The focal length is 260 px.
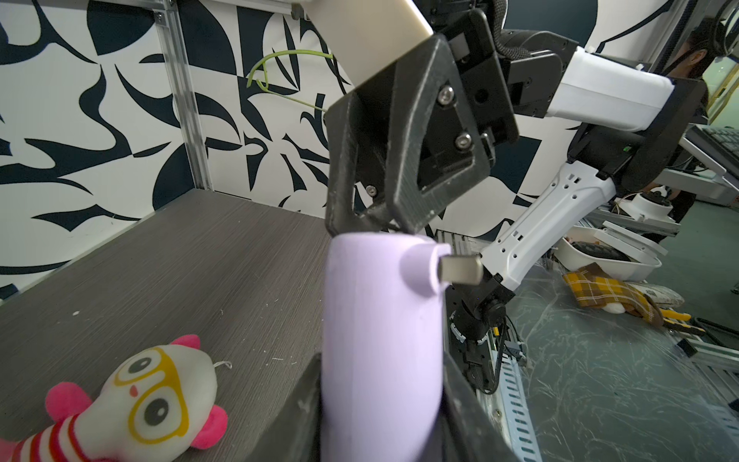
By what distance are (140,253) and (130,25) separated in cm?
44.6

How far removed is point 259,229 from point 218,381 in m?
0.353

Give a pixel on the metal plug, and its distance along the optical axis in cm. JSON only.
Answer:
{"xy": [458, 268], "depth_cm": 6.6}

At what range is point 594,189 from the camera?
347 millimetres

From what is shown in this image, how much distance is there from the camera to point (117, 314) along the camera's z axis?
0.420 meters

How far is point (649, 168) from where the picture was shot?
1.023 feet

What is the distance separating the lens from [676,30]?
1.514ft

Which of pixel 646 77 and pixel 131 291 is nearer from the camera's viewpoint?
pixel 646 77

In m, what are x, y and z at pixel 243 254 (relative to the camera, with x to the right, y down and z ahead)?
(-0.297, 0.068, 0.575)

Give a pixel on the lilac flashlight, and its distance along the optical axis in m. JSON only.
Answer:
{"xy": [380, 340], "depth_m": 0.067}

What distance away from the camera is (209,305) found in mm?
461

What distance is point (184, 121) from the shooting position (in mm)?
692

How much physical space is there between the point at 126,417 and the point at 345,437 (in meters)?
0.341

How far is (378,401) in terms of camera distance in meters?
0.065

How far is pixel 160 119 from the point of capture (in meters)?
0.643

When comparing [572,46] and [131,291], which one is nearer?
[572,46]

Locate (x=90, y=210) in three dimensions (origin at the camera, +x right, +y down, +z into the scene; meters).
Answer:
(-0.588, -0.021, 0.529)

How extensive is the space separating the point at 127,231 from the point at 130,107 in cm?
25.7

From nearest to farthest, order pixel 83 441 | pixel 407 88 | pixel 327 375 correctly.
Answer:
pixel 327 375
pixel 407 88
pixel 83 441
